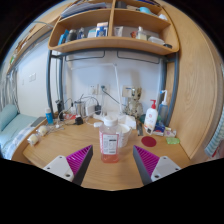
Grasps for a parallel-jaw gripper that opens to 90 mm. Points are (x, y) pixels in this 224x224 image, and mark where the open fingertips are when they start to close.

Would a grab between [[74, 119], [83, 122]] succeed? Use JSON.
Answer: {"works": true}

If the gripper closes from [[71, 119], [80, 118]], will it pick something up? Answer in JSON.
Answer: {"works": false, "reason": "slips"}

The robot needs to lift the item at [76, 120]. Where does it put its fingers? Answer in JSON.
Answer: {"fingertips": [[73, 121], [84, 120]]}

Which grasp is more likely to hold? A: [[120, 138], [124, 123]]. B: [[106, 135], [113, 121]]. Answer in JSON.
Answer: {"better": "B", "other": "slips"}

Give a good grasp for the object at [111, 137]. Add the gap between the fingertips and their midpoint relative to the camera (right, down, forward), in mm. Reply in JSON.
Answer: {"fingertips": [[98, 132], [124, 124]], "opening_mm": 85, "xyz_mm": [0, 47, 247]}

